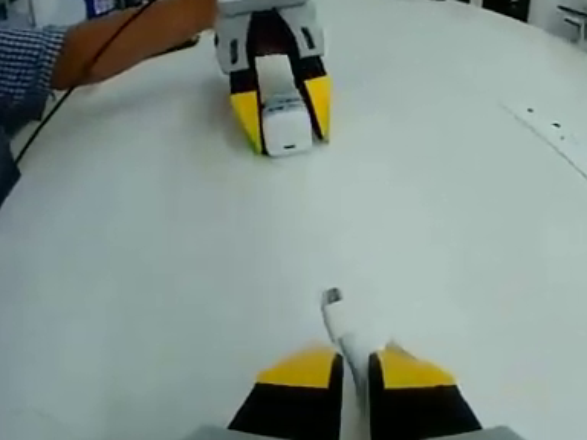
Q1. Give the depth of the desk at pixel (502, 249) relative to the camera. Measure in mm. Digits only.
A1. 153

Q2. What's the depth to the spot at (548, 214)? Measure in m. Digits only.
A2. 0.163

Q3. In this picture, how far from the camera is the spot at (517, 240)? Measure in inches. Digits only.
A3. 6.1

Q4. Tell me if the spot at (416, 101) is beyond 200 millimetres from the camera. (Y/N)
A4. Y

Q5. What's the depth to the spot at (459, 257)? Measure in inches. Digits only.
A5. 6.1

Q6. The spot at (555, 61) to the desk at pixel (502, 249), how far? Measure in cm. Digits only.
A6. 55.4

